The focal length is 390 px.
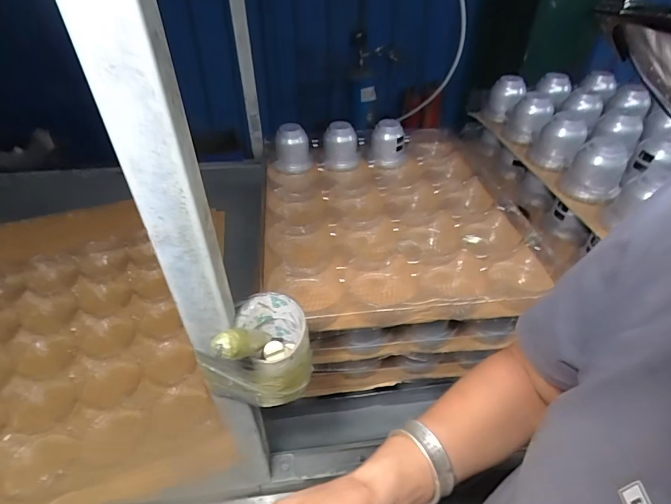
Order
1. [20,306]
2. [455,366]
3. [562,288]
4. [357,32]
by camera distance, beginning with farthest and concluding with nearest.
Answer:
1. [357,32]
2. [20,306]
3. [455,366]
4. [562,288]

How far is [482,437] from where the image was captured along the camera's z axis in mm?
373

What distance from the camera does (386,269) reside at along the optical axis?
620mm

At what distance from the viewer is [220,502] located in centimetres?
63.3

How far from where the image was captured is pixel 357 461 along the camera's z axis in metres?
0.66

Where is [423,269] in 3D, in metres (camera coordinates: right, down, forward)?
(0.140, 0.027, 0.625)

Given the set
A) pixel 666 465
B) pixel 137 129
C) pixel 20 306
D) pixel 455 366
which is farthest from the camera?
pixel 20 306

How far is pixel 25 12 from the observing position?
215 mm

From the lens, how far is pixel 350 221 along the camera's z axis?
0.69 m

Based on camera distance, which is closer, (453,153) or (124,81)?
(124,81)

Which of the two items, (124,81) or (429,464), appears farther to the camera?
(429,464)

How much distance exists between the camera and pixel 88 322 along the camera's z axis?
2.749 ft

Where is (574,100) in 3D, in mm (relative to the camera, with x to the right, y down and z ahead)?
(476, -300, 782)

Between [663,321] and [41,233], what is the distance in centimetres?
132.3

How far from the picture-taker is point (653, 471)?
7.85 inches

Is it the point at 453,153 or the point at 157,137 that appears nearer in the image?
the point at 157,137

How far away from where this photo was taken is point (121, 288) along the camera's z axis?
89.8cm

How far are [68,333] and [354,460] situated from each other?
2.083ft

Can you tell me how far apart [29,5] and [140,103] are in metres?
0.07

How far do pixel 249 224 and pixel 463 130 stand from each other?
69.4 centimetres

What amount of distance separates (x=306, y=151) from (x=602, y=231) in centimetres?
57.4

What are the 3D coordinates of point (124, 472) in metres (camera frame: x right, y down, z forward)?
(-0.342, 0.357, 0.636)

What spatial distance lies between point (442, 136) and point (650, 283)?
0.76m
